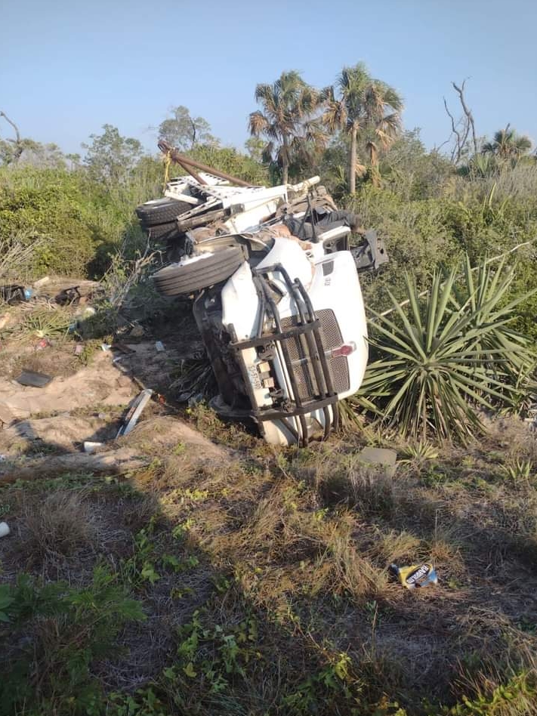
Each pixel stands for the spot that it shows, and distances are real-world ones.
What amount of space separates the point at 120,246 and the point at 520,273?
9034mm

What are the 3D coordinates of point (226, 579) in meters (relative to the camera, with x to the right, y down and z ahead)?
(-0.25, 1.32, 3.21)

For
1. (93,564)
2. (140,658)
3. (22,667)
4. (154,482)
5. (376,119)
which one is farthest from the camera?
(376,119)

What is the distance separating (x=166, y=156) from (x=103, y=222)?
6724 mm

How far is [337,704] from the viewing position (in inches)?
94.6

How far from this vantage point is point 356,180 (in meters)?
19.5

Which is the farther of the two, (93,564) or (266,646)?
(93,564)

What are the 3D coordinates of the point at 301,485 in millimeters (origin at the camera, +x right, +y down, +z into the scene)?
(274, 1048, 4428)

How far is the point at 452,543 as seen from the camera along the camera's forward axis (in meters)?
3.59

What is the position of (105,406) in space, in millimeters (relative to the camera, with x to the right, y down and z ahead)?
(-2112, 631, 6965)

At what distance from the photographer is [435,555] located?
3495 millimetres

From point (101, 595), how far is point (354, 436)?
12.5 ft

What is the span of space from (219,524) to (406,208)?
316 inches

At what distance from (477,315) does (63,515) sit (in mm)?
5041

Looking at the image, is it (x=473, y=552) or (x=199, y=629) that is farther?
(x=473, y=552)

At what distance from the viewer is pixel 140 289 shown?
10.1 metres

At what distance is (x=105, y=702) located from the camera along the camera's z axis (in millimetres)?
2350

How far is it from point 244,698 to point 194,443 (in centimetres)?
321

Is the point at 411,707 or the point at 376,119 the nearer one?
the point at 411,707

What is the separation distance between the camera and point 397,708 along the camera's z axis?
232 centimetres

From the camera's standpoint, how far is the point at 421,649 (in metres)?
2.72

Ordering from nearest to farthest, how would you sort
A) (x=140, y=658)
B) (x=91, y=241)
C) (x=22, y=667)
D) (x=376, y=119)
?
(x=22, y=667)
(x=140, y=658)
(x=91, y=241)
(x=376, y=119)

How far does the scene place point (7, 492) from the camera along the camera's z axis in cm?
417
